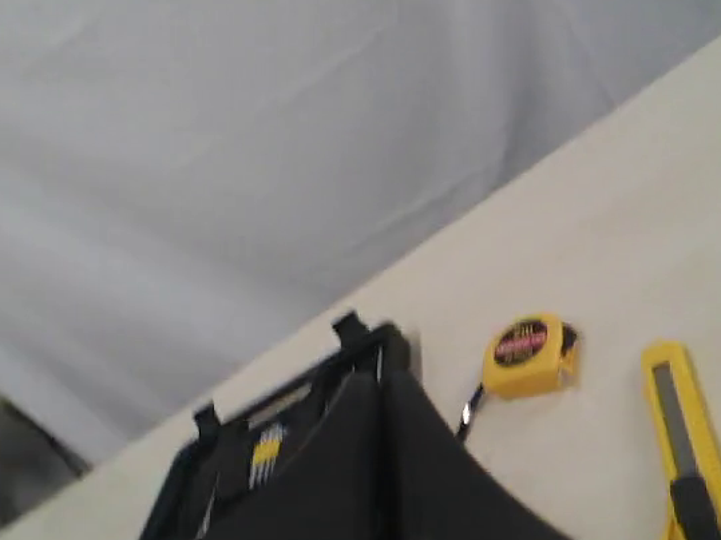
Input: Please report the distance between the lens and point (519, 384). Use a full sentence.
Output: From the lens, point (519, 384) is about 41 cm away.
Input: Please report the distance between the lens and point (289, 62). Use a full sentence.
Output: From the lens, point (289, 62) is about 95 cm away.
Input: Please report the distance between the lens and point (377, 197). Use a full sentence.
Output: From the lens, point (377, 197) is about 105 cm away.
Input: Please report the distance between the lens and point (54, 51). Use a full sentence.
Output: From the lens, point (54, 51) is about 95 cm away.
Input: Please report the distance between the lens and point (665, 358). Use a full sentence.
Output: From the lens, point (665, 358) is about 36 cm away.
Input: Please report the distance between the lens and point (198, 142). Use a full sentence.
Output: From the lens, point (198, 142) is about 101 cm away.
